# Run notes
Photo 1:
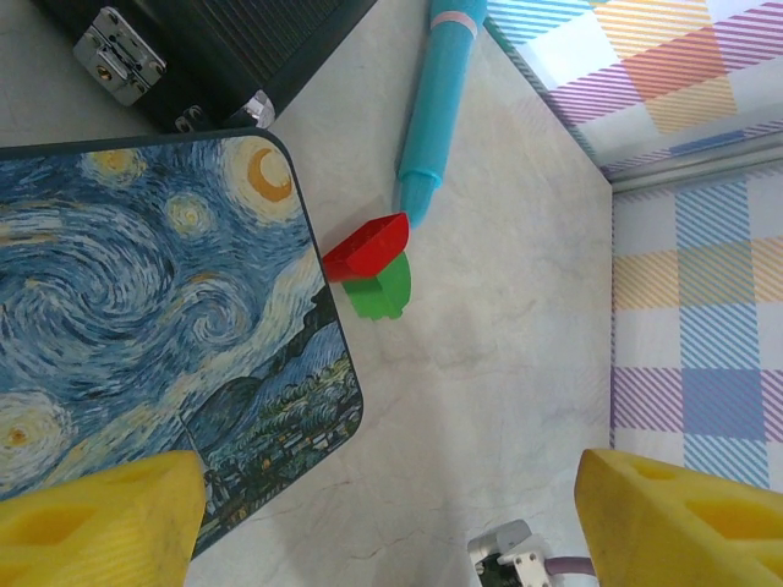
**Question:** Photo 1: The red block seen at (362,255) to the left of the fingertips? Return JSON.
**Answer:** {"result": true}

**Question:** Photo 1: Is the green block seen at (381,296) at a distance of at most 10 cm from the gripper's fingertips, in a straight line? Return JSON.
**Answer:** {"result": false}

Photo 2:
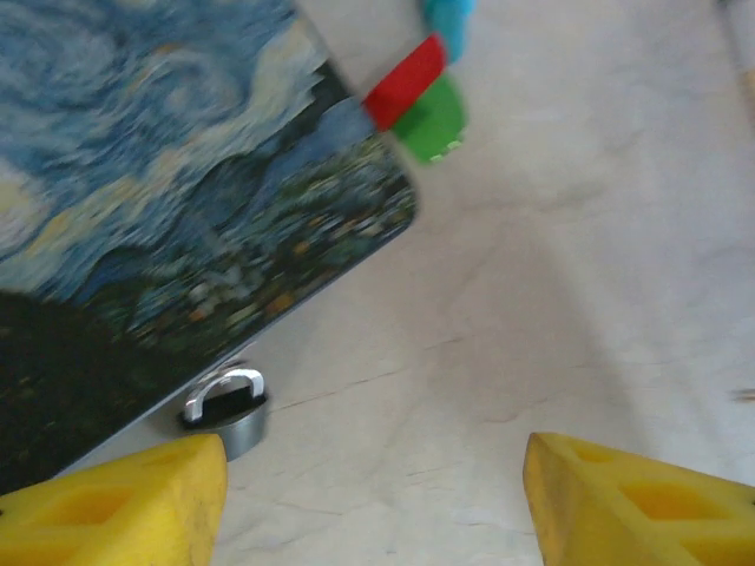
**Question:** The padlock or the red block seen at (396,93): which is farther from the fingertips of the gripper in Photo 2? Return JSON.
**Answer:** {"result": "red block"}

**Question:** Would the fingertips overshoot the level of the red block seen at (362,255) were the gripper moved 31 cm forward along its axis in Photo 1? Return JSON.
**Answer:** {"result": true}

